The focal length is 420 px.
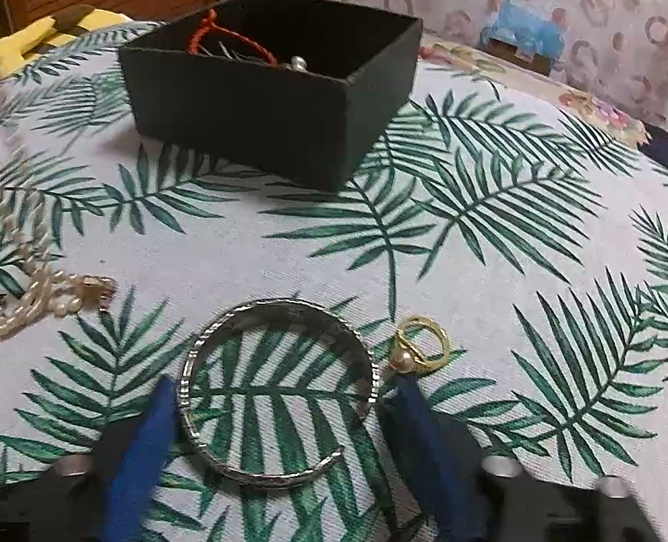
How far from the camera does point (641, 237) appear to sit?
0.194 meters

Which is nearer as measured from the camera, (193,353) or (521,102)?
(193,353)

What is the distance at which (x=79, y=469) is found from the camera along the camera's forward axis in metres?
0.065

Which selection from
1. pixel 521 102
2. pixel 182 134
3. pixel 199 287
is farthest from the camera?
pixel 521 102

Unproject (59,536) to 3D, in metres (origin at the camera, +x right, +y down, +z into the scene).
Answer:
(-0.045, 0.045, 0.048)

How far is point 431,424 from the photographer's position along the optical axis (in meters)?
0.095

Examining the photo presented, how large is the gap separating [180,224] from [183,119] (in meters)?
0.061

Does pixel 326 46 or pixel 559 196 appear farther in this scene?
pixel 326 46

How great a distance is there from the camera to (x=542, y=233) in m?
0.185

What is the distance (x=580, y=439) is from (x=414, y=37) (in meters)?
0.211

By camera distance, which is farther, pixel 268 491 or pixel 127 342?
pixel 127 342

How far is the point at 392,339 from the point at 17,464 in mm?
135

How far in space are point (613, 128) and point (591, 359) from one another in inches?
46.29

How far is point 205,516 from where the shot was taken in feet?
0.318

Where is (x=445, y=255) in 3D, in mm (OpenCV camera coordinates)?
(46, -6, 168)

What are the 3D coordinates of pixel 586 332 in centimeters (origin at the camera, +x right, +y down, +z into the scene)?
(10.6, 2.4, 14.9)

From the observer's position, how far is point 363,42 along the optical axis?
23.9 cm

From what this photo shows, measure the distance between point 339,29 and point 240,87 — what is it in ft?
0.397

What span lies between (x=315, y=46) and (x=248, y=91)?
121 millimetres

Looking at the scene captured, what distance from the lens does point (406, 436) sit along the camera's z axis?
10.2 centimetres

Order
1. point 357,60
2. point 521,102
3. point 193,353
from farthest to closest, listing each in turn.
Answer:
1. point 521,102
2. point 357,60
3. point 193,353

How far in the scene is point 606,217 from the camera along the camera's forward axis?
0.201 meters

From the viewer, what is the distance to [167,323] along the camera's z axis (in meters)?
0.136
